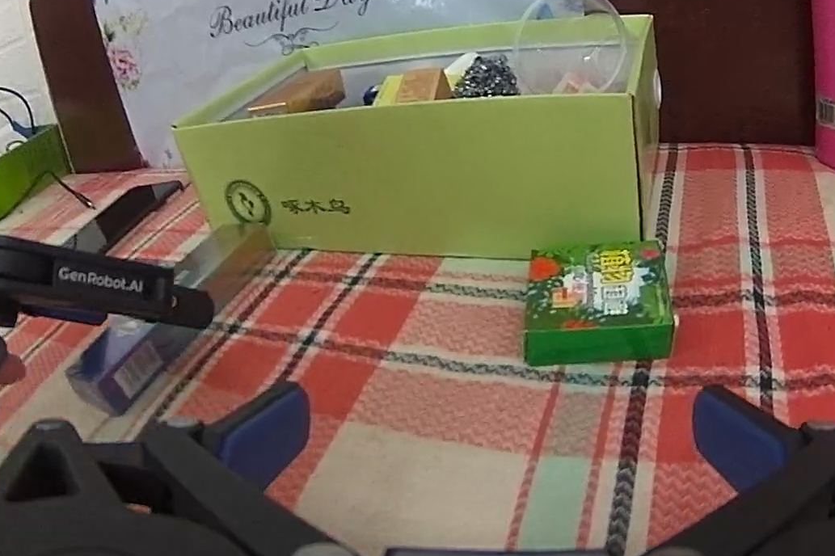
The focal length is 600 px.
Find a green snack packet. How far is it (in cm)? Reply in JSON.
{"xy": [593, 302], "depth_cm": 24.6}
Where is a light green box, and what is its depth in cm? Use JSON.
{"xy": [486, 174], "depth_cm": 28.4}
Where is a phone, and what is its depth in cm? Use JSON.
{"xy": [113, 222], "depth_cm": 42.3}
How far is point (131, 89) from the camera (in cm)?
52.5
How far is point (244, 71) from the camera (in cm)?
48.4
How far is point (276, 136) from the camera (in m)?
0.31
